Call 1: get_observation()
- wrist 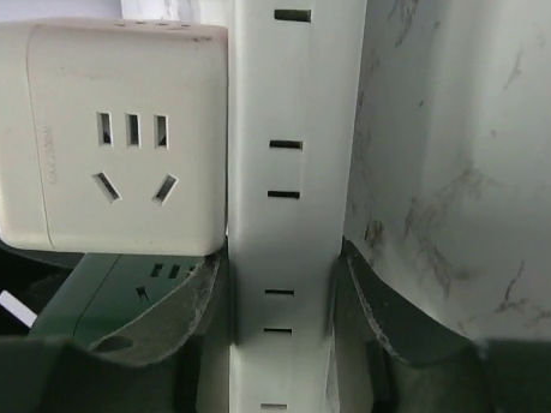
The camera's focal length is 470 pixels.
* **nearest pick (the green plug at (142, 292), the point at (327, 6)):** The point at (327, 6)
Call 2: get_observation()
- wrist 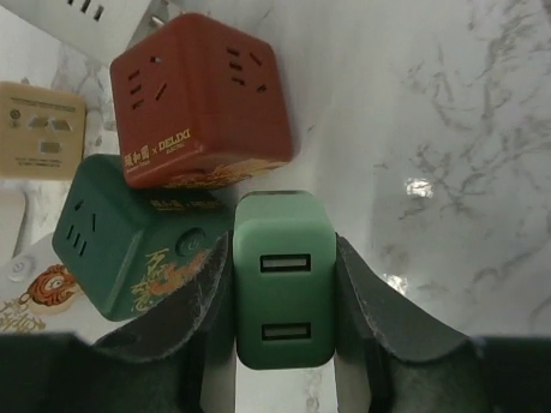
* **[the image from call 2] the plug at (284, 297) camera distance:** 4.6 inches
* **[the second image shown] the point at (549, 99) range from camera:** 5.9 inches
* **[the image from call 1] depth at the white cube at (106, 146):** 4.4 inches
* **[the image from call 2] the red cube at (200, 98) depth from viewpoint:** 6.7 inches
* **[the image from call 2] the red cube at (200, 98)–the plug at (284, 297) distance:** 3.4 inches
